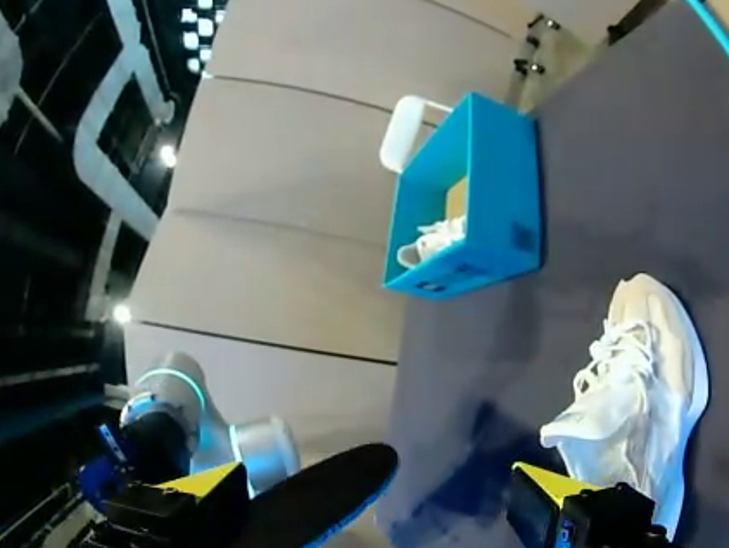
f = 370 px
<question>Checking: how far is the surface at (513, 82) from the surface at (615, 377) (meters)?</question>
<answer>2.40 m.</answer>
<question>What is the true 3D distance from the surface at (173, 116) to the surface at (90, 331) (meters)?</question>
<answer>3.81 m.</answer>
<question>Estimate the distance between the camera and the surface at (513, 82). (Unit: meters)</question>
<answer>2.04 m.</answer>
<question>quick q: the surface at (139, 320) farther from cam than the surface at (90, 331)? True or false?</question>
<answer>False.</answer>
